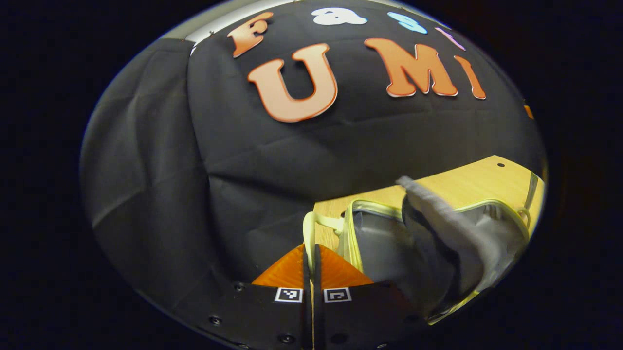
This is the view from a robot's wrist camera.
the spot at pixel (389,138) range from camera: 54.9 centimetres
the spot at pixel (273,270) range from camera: 8.7 centimetres
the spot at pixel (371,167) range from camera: 61.2 centimetres
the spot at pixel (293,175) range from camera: 64.9 centimetres
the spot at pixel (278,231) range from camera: 65.7 centimetres
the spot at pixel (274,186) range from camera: 66.8 centimetres
